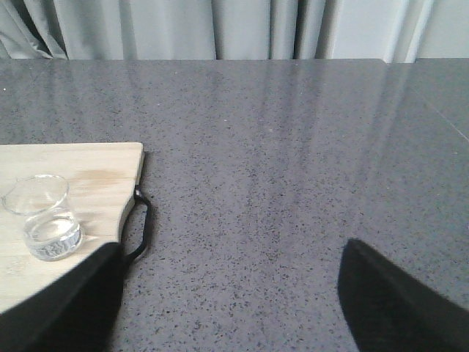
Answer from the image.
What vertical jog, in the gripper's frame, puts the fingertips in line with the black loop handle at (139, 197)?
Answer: 96 millimeters down
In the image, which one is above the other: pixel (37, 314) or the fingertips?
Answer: the fingertips
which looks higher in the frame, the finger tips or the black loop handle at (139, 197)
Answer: the black loop handle at (139, 197)
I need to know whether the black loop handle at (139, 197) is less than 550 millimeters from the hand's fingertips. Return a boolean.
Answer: true
